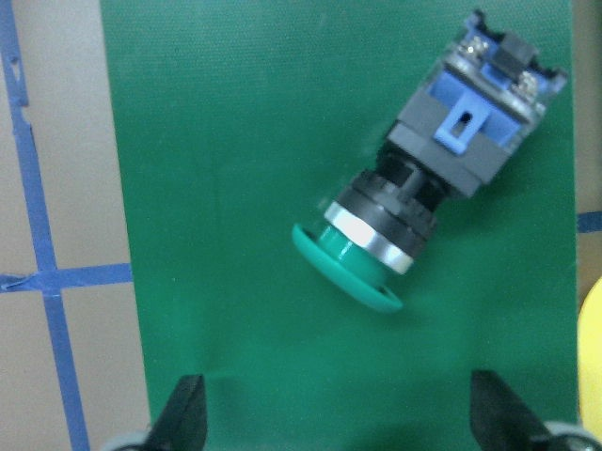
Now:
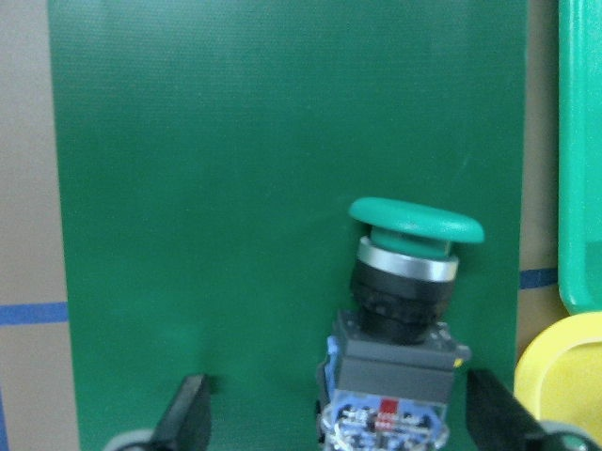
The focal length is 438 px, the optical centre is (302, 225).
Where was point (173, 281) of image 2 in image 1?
[225, 217]
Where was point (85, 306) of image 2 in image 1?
[144, 244]
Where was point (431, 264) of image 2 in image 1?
moved
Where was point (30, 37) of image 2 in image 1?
[82, 14]
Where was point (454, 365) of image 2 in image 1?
moved
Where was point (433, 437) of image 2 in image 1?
moved
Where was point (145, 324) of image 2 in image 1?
[200, 260]
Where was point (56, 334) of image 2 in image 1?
[116, 297]
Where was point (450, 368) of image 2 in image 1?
moved
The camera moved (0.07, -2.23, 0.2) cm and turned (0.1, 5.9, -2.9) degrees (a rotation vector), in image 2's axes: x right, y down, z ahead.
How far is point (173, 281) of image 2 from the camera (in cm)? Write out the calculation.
In image 1: (225, 217)
Lens distortion: small
With the camera's turn undone = (225, 217) rotated by (-0.1, -5.9, 2.9) degrees = (178, 212)
Parallax in y = 212 − 281 = -69 px
Pixels from centre = 212 − 225 = -13 px
Depth = (focal length × move down − pixels from centre × move ahead) / parallax = (438 × (-2.23) − (-13) × 0.2) / (-69) = (-976.74 − (-2.6)) / (-69) = -974.14 / (-69) = 14.1 cm
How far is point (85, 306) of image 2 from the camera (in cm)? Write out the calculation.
In image 1: (144, 244)
Lens distortion: small
With the camera's turn undone = (144, 244) rotated by (-0.1, -5.9, 2.9) degrees = (90, 236)
Parallax in y = 236 − 306 = -70 px
Pixels from centre = 236 − 225 = 11 px
Depth = (focal length × move down − pixels from centre × move ahead) / parallax = (438 × (-2.23) − 11 × 0.2) / (-70) = (-976.74 − 2.2) / (-70) = -978.94 / (-70) = 14.0 cm
